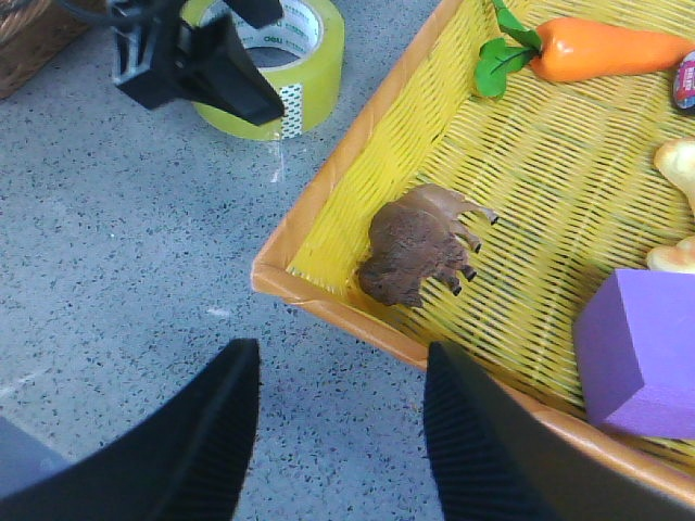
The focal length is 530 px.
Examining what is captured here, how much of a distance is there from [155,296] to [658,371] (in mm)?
250

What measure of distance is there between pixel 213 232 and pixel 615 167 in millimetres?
268

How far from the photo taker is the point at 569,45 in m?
0.368

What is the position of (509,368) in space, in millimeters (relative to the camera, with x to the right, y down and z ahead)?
(87, 63, 281)

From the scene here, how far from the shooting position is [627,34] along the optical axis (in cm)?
38.3

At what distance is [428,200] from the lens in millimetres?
302

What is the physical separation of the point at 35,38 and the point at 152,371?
24.3 centimetres

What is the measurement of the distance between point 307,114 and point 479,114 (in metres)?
0.120

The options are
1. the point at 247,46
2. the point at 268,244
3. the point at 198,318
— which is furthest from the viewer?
the point at 247,46

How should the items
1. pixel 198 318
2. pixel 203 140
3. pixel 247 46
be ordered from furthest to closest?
pixel 247 46, pixel 203 140, pixel 198 318

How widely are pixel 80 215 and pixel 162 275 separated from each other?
0.220 feet

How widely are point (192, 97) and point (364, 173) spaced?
3.61 inches

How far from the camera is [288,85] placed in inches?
13.01

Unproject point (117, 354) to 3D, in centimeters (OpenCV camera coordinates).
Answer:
(-12.0, 5.6, 28.5)

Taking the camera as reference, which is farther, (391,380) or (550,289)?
(550,289)

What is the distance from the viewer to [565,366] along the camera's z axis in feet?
0.933

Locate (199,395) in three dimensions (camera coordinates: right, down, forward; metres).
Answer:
(-0.025, 0.026, 0.094)

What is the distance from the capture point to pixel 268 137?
363mm

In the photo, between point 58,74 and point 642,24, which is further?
point 642,24

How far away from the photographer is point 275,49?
41.4 centimetres

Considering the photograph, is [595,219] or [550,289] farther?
[595,219]

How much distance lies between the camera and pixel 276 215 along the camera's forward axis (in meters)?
0.335

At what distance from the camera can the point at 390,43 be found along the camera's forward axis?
0.422 metres
